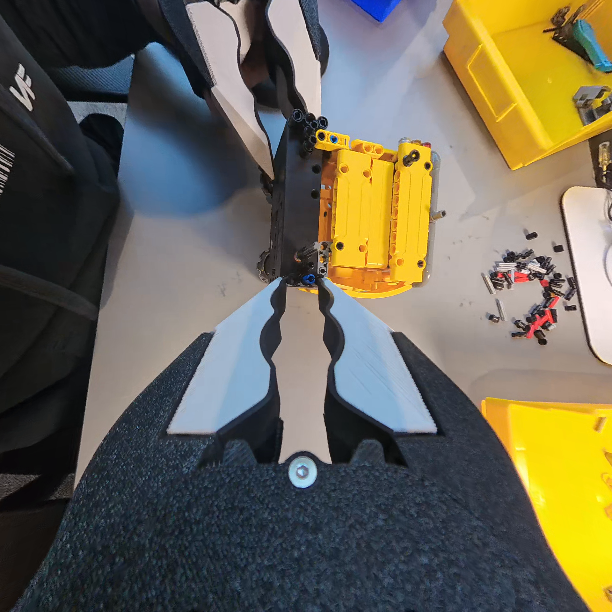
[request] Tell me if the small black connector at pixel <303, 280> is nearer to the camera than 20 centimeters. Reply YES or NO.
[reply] YES.
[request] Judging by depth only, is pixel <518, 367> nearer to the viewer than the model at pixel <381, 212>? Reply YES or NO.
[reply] NO.
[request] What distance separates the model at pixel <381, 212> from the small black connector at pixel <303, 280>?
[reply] It comes to 7.1 centimeters.
